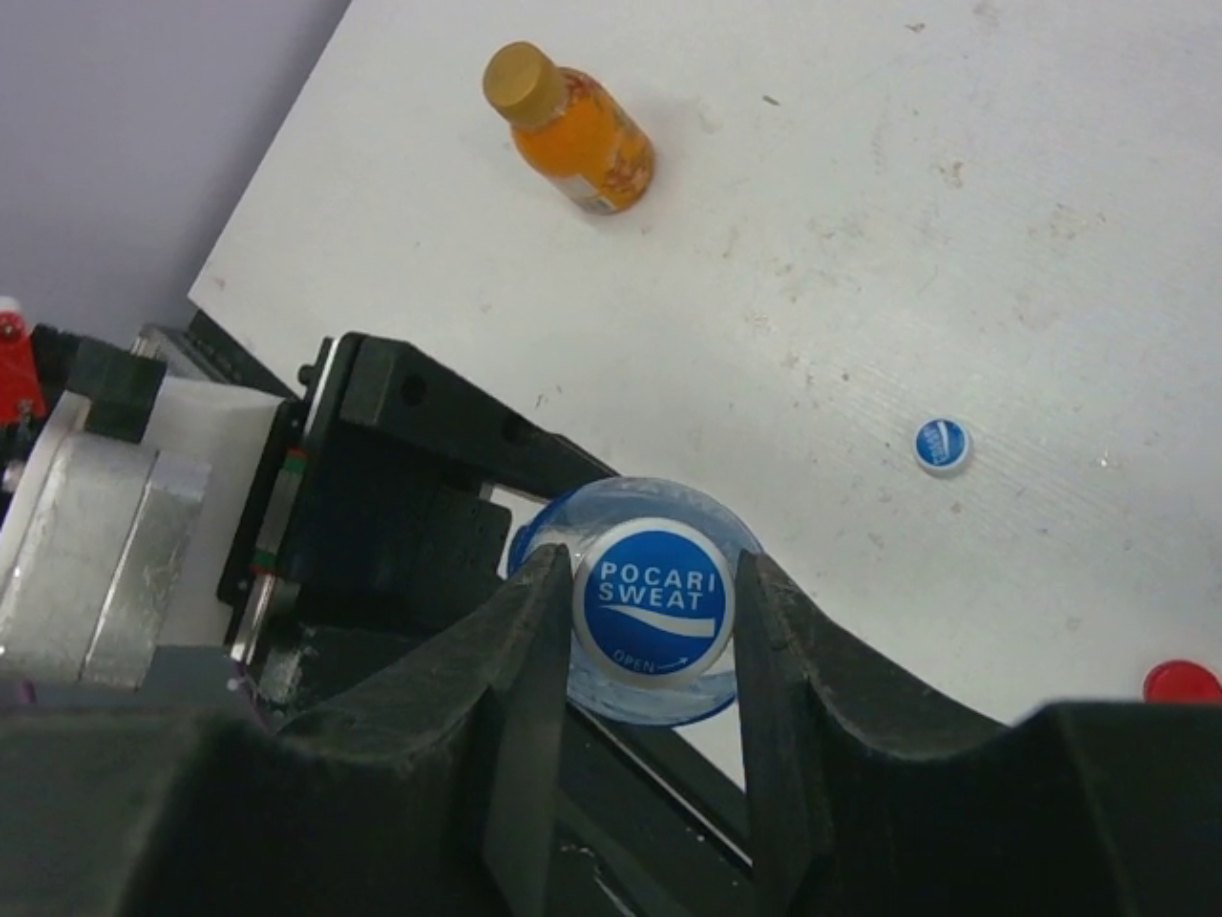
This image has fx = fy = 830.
Towing the blue-labelled bottle near (653,539) and the small orange bottle near (581,142) away from the lens together, is the small orange bottle near (581,142) the trailing one?
no

Looking from the camera, on which side of the blue-labelled bottle near (653,539) would you find the blue-and-white round plastic screw cap near (940,438), right or left?
right

To push the blue-and-white round plastic screw cap near (940,438) away from the small orange bottle near (581,142), which side of the blue-and-white round plastic screw cap near (940,438) does my hand go on, right or left, from the camera's view?
left

A curtain is raised over the photo from its bottom edge. Which of the orange-gold cap near (524,90) or the blue-and-white round plastic screw cap near (940,438) gets covered first?
the blue-and-white round plastic screw cap

